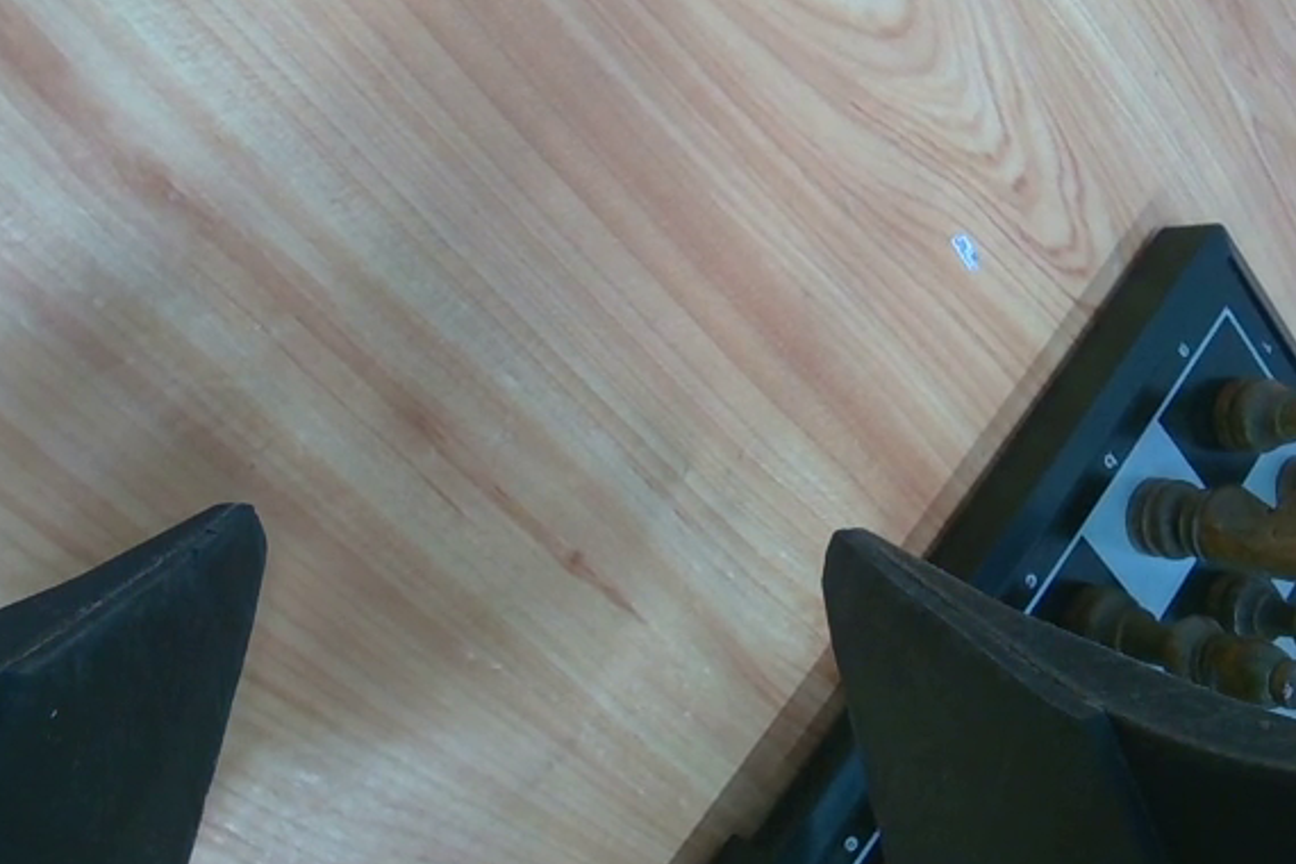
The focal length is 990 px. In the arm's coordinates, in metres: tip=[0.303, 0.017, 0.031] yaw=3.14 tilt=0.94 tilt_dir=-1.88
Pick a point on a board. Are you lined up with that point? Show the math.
Board: at (1188, 333)
Going straight down, the gripper lands at: (490, 528)
Offset right in the image ≈ 0.152 m
Offset up in the image ≈ 0.040 m
Image right, in the arm's axes = (cos(yaw), sin(yaw)) = (cos(3.14), sin(3.14)) = (-1.000, 0.002)
Image up, in the arm's axes = (-sin(yaw), cos(yaw)) = (-0.002, -1.000)
Move = offset right · image right + offset up · image up = 0.152 · (-1.000, 0.002) + 0.040 · (-0.002, -1.000) = (-0.152, -0.040) m
Goal = tip + move = (0.303, 0.017) + (-0.152, -0.040) = (0.151, -0.023) m
Length of the move = √((-0.152)² + (-0.040)²) = 0.157 m
Lined up (within 0.02 m)? 0.157 ≥ 0.02, so no
